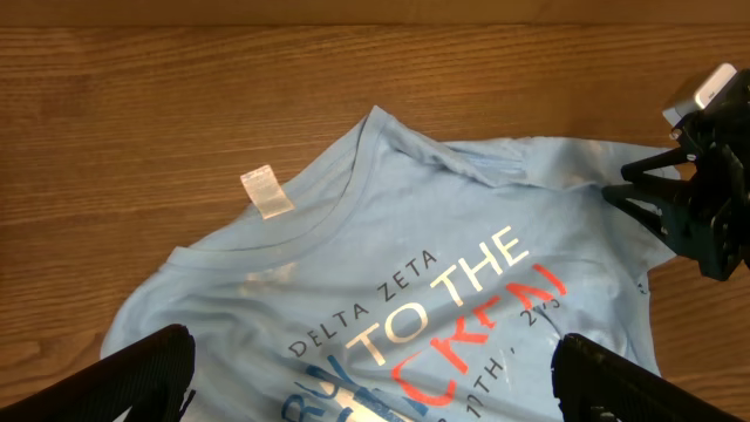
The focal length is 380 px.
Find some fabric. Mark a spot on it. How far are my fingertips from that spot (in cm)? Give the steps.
Where the fingertips would meet: pixel (371, 346), depth ≈ 9.5 cm
Fabric: pixel (379, 306), depth ≈ 31.9 cm
Forward = object depth − fingertip depth = 31.9 − 9.5 = 22.4 cm
Right of the fingertips ≈ 0.4 cm
Down from the fingertips ≈ 4.5 cm
Distance = √(forward² + right² + down²) = √(22.4² + 0.4² + 4.5²) = 22.9 cm
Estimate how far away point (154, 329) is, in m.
0.29
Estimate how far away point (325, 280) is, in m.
0.32
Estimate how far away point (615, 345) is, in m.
0.35
